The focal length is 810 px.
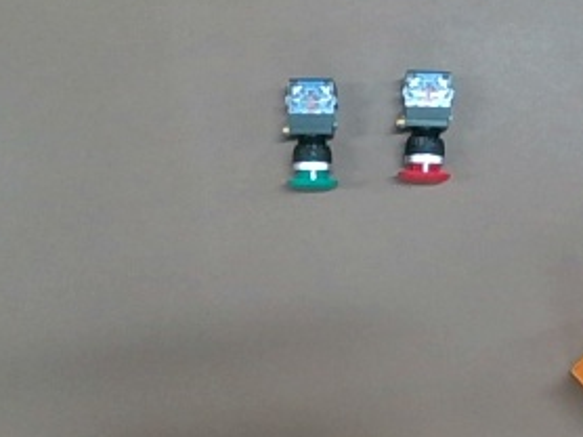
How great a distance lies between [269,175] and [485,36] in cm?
19.3

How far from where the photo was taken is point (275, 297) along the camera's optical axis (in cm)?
64.0

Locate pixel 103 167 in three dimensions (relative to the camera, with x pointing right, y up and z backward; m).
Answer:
(-0.142, 0.038, -0.651)

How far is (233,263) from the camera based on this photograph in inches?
25.32

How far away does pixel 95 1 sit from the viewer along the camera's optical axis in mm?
644

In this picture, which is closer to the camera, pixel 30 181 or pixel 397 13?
pixel 397 13

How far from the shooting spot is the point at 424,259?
2.051 ft

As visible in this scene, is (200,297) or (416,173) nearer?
(416,173)

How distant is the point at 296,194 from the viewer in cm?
63.4

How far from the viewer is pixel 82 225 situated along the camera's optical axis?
65.5cm

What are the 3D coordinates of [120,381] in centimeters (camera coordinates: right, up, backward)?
(-13.6, -13.1, -65.8)

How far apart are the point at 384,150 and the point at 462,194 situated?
68 mm

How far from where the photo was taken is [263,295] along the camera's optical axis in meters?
0.642

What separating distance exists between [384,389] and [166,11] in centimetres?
33.2

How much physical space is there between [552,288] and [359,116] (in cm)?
20.0

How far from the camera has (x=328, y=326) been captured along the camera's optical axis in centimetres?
63.7

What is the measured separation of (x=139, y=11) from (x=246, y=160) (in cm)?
13.4

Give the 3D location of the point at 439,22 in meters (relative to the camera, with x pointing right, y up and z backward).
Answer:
(0.111, 0.145, -0.615)

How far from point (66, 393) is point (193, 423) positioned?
10.5 cm

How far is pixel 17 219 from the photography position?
2.168 ft
